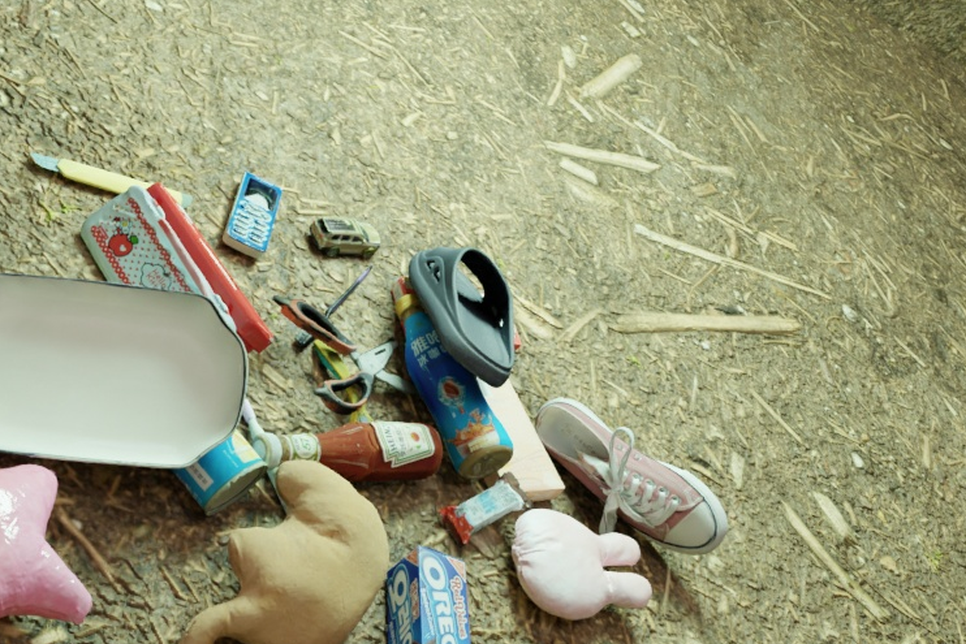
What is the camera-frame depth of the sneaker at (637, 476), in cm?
128.8
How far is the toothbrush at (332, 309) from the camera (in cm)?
131.1
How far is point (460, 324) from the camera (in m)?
1.236
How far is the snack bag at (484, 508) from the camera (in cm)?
120.1
